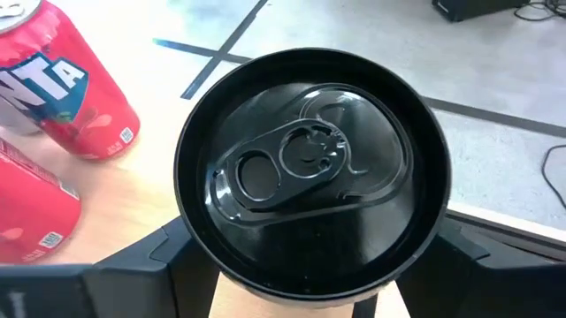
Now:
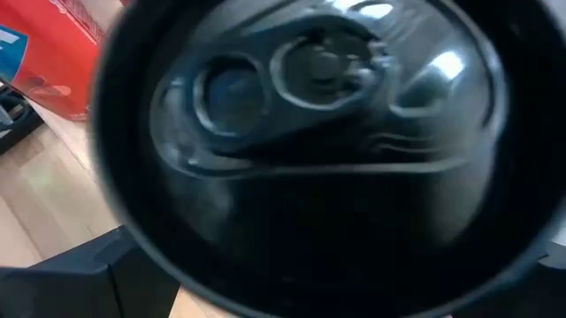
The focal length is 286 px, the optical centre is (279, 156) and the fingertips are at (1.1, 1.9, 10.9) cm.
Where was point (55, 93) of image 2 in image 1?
[3, 239]
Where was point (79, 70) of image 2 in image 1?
[28, 208]
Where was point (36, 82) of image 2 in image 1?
out of view
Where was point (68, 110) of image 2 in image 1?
[18, 253]
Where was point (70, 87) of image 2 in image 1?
[22, 227]
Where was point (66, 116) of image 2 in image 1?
[16, 259]
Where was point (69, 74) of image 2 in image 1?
[20, 215]
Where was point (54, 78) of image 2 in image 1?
[4, 224]
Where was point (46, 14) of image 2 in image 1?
out of view
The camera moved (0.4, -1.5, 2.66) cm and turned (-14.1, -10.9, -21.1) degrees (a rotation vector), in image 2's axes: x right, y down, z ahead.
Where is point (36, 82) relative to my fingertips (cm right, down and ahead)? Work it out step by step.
Same point in image 1: out of view, so can't triangulate
Depth ≈ 15.8 cm
Right of the camera ≈ -13.6 cm
Down from the camera ≈ -4.2 cm
Offset = (right, down, depth) - fingertips = (-13.6, -4.2, 15.8) - (1.1, 1.9, 10.9) = (-14.7, -6.1, 4.9) cm
If I closed now, would that point be between the fingertips? no
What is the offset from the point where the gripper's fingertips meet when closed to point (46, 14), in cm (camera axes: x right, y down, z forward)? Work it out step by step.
Same point in image 1: out of view, so can't triangulate
Depth ≈ 14.0 cm
Right of the camera ≈ -11.6 cm
Down from the camera ≈ -7.1 cm
Offset = (right, down, depth) - fingertips = (-11.6, -7.1, 14.0) - (1.1, 1.9, 10.9) = (-12.7, -9.0, 3.1) cm
If I closed now, would that point be between the fingertips? no
